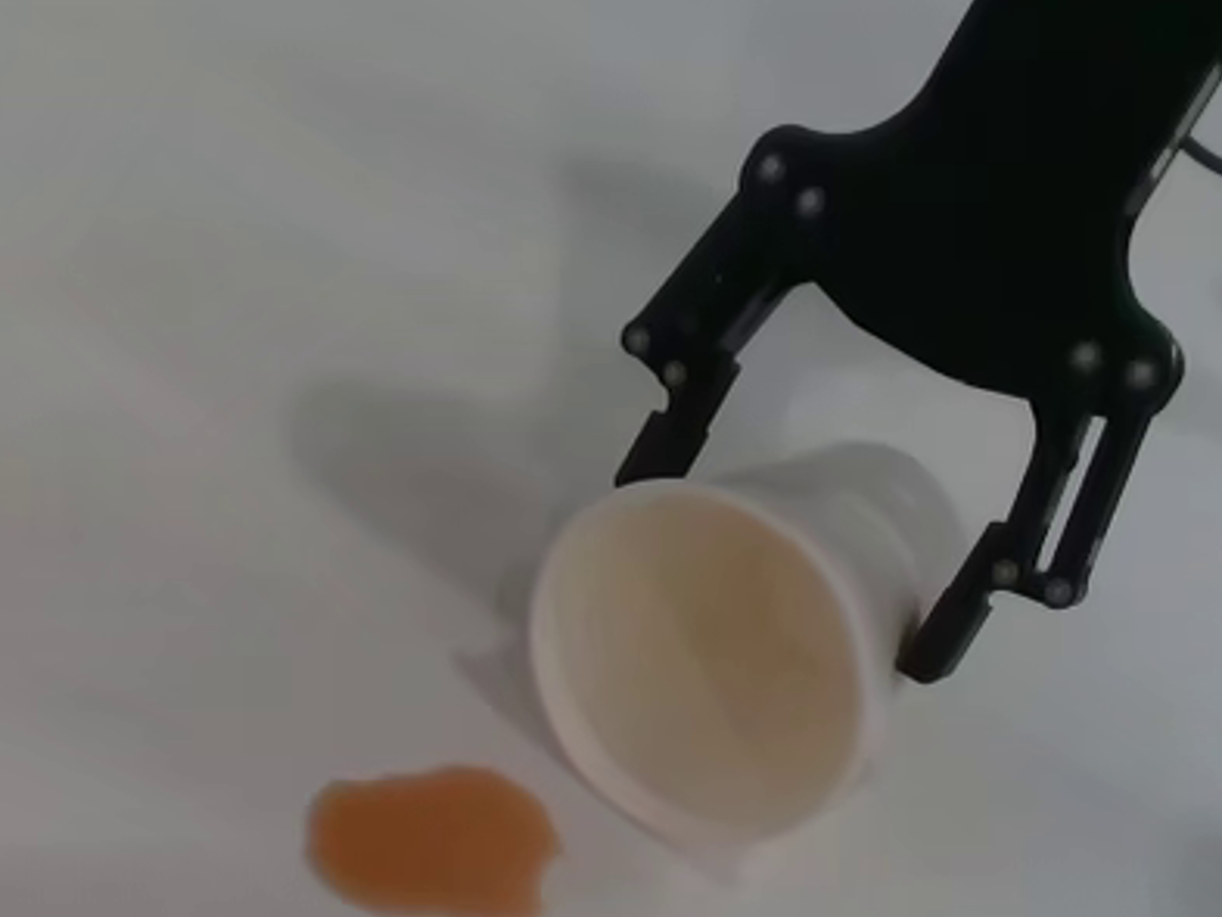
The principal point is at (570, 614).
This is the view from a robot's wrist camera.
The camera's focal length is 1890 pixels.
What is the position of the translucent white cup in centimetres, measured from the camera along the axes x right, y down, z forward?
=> (3.0, 0.9, 38.0)
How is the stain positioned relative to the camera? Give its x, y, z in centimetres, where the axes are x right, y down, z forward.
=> (-2.6, 4.2, 34.8)
